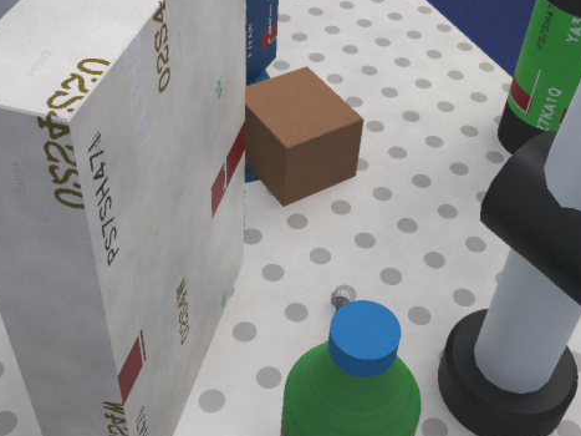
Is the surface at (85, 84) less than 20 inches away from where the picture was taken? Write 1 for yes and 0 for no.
1
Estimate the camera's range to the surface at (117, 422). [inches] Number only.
14.9
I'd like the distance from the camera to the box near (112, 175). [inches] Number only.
11.3
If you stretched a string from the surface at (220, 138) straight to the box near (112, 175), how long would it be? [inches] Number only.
5.8
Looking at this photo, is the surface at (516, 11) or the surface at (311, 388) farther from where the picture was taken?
surface at (516, 11)
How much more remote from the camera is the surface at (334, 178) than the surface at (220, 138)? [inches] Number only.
7.8
